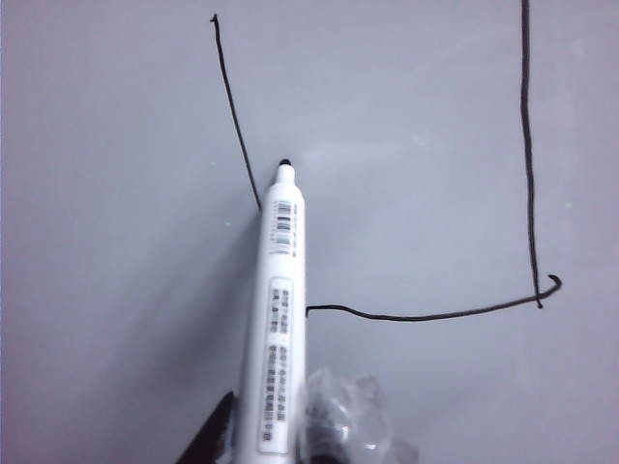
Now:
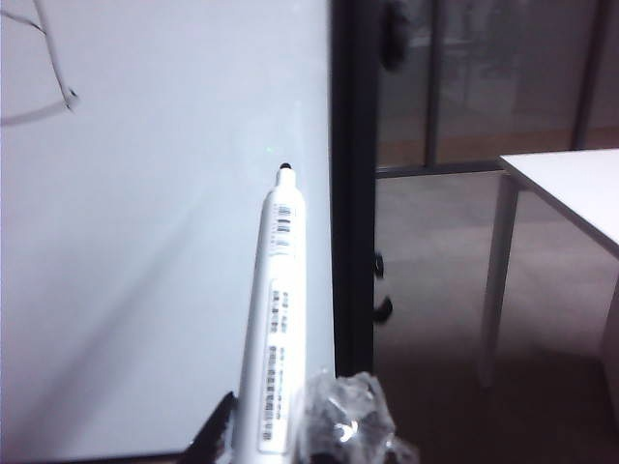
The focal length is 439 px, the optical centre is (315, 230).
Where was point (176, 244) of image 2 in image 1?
out of view
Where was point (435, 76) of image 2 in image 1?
out of view
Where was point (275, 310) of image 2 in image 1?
moved
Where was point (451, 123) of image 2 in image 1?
out of view
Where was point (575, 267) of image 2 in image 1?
out of view
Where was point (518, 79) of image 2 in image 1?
out of view
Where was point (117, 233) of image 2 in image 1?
out of view
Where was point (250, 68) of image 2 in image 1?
out of view
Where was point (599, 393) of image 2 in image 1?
out of view
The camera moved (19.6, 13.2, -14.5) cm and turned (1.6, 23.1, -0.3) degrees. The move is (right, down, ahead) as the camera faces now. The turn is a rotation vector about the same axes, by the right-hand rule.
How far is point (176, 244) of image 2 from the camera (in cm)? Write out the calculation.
Match in image 1: out of view, so can't triangulate
Depth by eye ~ 39.1 cm
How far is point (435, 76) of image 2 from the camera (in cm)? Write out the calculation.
Match in image 1: out of view, so can't triangulate
Depth by eye ~ 291.5 cm
